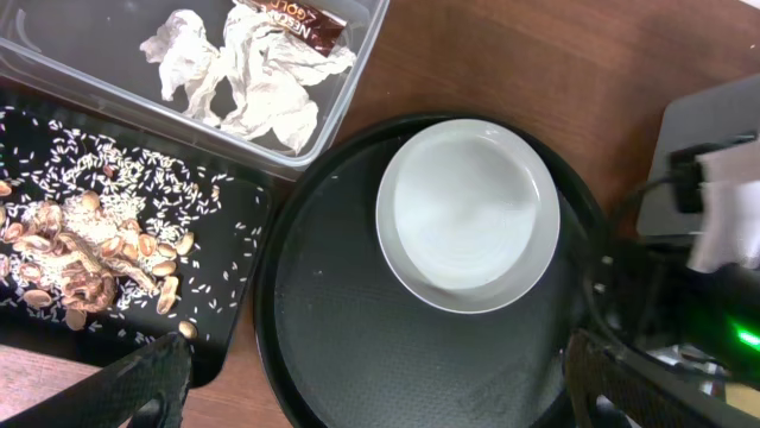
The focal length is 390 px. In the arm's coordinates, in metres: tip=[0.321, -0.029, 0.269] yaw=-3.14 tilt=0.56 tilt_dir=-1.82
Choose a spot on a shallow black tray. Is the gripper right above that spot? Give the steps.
Shallow black tray: pixel (43, 337)
Where the gripper would land: (334, 275)
Error right in the picture ≈ -0.240 m
Error up in the picture ≈ -0.052 m
Picture right, in the arm's axes = (cos(yaw), sin(yaw)) = (cos(-3.14), sin(-3.14)) = (-1.000, -0.002)
Picture up, in the arm's axes = (-sin(yaw), cos(yaw)) = (0.002, -1.000)
Move = error right · picture right + error up · picture up = -0.240 · (-1.000, -0.002) + (-0.052) · (0.002, -1.000) = (0.240, 0.052) m
New position = tip + move = (0.321, -0.029) + (0.240, 0.052) = (0.561, 0.023) m
Length of the move = √(0.240² + 0.052²) = 0.246 m
Lined up (within 0.02 m)? 0.246 ≥ 0.02, so no
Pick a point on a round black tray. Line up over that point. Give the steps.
Round black tray: pixel (381, 362)
Where the gripper would land: (334, 275)
Error right in the picture ≈ 0.047 m
Error up in the picture ≈ -0.083 m
Picture right, in the arm's axes = (cos(yaw), sin(yaw)) = (cos(-3.14), sin(-3.14)) = (-1.000, -0.002)
Picture up, in the arm's axes = (-sin(yaw), cos(yaw)) = (0.002, -1.000)
Move = error right · picture right + error up · picture up = 0.047 · (-1.000, -0.002) + (-0.083) · (0.002, -1.000) = (-0.047, 0.083) m
New position = tip + move = (0.321, -0.029) + (-0.047, 0.083) = (0.274, 0.054) m
Length of the move = √((-0.047)² + 0.083²) = 0.095 m
Lined up before the move (within 0.02 m)? 0.095 ≥ 0.02, so no
